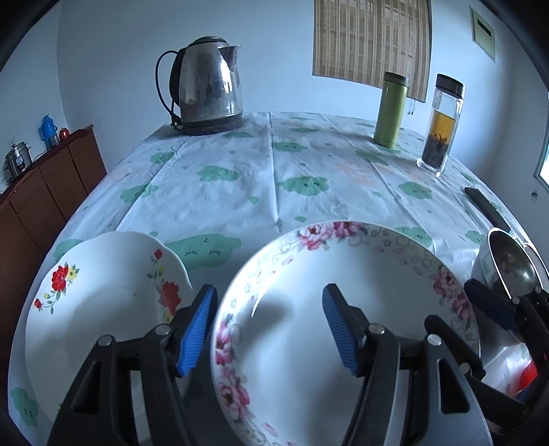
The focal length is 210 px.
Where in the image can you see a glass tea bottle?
[441, 123]

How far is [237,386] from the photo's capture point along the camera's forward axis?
0.077 meters

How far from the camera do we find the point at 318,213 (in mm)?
220

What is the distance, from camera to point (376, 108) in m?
1.513

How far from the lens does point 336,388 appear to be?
0.304 ft

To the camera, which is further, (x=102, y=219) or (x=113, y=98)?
(x=113, y=98)

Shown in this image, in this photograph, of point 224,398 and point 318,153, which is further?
point 318,153

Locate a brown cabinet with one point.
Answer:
(44, 192)

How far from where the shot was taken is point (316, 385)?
0.311ft

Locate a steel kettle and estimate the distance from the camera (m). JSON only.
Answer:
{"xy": [206, 86], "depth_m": 0.382}

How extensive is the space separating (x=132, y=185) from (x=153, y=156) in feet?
0.342

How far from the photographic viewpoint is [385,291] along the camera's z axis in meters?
0.141

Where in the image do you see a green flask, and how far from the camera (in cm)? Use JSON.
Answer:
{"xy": [390, 110], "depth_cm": 37.4}

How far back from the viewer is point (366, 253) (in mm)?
152

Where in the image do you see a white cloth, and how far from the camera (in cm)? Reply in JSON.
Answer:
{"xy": [240, 178], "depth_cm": 27.1}

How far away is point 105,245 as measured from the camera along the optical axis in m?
0.142

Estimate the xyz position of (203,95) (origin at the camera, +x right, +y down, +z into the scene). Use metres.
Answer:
(-0.156, -0.290, 0.393)

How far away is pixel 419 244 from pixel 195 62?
0.517m

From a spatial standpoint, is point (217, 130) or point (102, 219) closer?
point (102, 219)

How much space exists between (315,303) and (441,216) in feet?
0.796

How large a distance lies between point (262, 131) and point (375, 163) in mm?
245

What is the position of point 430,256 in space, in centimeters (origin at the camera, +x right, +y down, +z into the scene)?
(12.2, 2.4, 12.9)
